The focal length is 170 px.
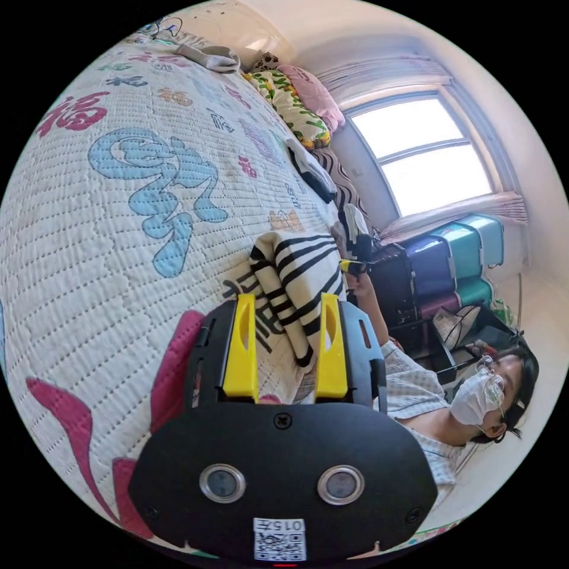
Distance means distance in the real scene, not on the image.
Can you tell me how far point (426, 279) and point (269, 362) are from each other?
137.5 centimetres

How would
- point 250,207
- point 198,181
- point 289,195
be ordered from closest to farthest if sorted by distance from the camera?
point 198,181 < point 250,207 < point 289,195

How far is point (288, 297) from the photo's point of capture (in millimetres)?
191

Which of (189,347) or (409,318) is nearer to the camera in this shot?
(189,347)

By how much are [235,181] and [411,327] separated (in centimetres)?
138.9

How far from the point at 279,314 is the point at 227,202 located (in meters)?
0.154

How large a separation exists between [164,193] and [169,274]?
0.082m

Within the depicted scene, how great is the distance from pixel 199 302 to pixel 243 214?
13.9 cm

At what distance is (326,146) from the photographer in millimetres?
1219

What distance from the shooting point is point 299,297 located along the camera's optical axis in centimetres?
17.9

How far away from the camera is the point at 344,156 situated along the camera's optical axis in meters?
1.361

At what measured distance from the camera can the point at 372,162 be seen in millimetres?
1308

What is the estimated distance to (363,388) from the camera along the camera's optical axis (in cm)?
5.8

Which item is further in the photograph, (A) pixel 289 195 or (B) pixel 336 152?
(B) pixel 336 152

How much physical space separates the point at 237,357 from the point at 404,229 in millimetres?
1706

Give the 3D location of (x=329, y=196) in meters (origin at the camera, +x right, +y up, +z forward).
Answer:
(0.224, 0.442, 0.754)

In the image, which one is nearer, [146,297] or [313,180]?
[146,297]

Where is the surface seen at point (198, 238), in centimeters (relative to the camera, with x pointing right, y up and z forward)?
(-8.2, 4.4, 14.4)

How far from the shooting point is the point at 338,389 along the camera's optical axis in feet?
0.193

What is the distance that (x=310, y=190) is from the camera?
0.586m

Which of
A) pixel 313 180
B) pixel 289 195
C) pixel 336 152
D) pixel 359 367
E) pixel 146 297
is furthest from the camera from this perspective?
pixel 336 152

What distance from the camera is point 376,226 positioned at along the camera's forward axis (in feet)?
4.816

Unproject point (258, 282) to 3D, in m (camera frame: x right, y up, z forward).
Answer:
(-0.031, 0.003, 0.199)
